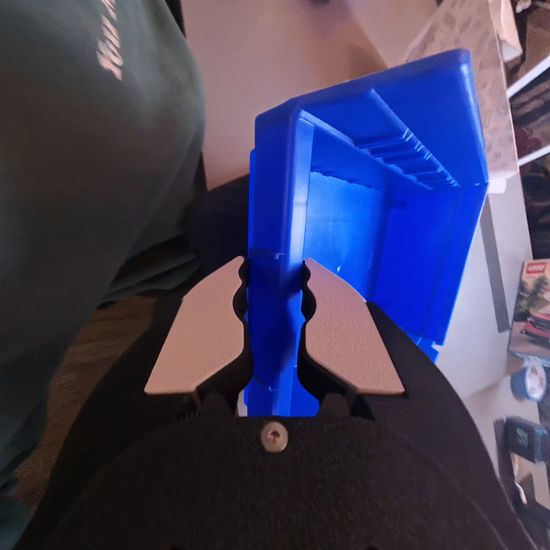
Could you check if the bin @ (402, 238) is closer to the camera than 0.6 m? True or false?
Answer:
true
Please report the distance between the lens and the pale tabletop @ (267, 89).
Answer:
0.331 m
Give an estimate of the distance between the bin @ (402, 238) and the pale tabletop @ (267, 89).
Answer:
0.285 m
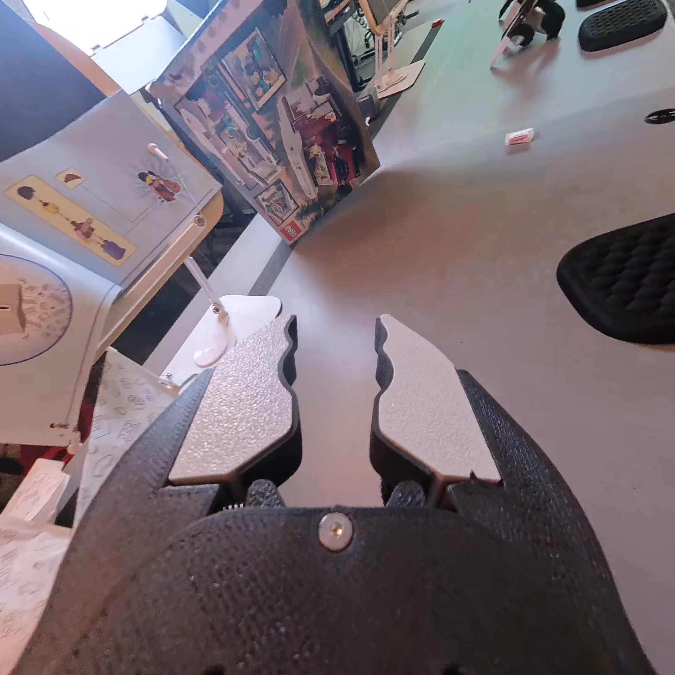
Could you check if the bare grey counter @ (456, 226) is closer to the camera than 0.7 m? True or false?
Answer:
true
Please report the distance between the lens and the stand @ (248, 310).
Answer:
0.471 m
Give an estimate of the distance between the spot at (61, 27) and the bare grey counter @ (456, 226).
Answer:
0.644 m
